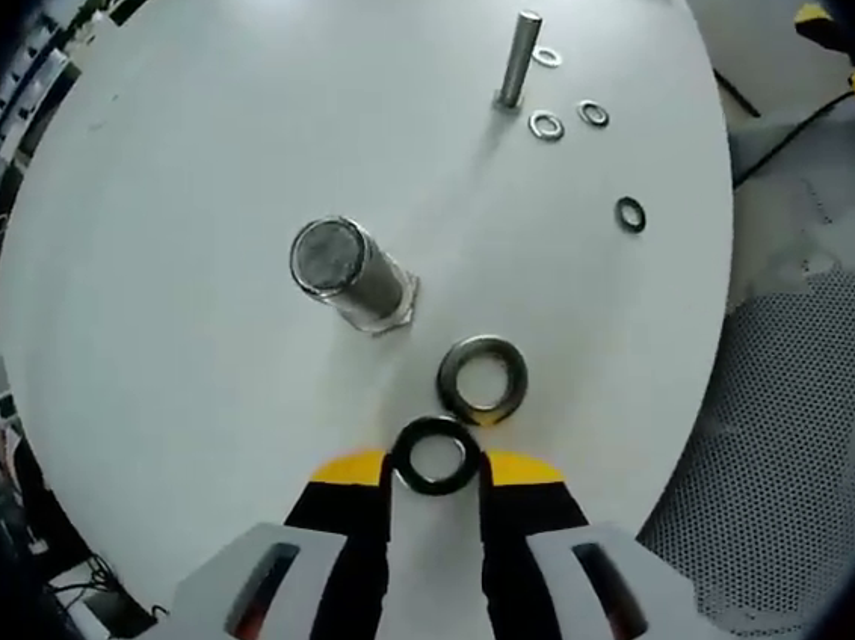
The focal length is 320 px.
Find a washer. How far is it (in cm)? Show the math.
Position in the image: (485, 344)
Edges: (437, 380), (527, 380)
Size in pixels = 527 - 437 = 90 px
Actual size ≈ 3.6 cm
Distance = focal length × actual size / size in pixels = 320 × 3.6 / 90 = 12.8 cm
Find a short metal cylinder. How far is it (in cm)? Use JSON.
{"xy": [340, 267], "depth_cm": 6.5}
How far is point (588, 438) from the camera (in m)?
0.123
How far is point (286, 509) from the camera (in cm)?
12.1
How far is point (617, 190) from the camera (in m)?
0.134
